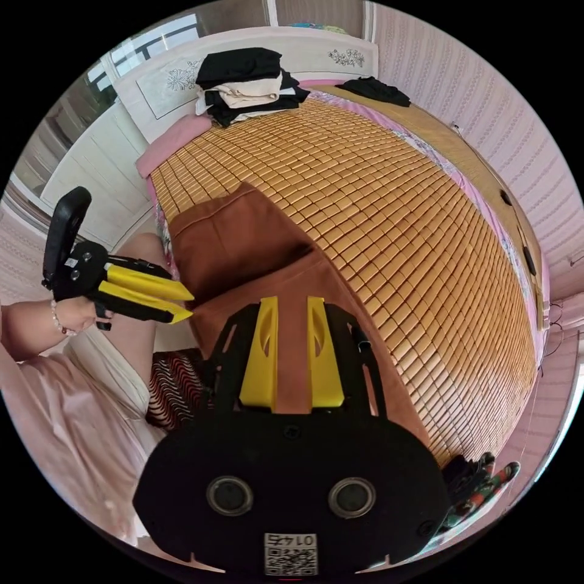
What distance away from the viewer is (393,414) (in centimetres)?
24.2

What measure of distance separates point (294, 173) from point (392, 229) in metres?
0.289

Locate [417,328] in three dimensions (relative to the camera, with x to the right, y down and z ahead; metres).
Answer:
(0.268, 0.064, 0.296)

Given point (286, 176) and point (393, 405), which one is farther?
point (286, 176)

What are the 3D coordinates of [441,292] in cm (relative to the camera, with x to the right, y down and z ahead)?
(36.6, -1.2, 31.2)

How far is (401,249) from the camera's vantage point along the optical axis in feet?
1.117

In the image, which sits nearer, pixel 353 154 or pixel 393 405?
pixel 393 405

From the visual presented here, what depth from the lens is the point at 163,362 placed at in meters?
0.433

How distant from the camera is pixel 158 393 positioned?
34.4 cm

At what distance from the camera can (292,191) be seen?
369 mm

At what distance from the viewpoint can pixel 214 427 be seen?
4.4 centimetres

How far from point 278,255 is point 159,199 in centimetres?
48.2

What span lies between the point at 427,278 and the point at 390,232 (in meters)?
0.139

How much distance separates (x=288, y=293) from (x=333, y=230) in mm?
183

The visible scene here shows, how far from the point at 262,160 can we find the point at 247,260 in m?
0.342

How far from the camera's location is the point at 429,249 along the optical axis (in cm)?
33.6

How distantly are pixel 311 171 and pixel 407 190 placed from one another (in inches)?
11.27

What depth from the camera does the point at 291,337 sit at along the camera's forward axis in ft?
0.869

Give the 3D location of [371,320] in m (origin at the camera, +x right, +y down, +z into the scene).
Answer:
(0.145, 0.040, 0.277)

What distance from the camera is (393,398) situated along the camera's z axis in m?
0.250
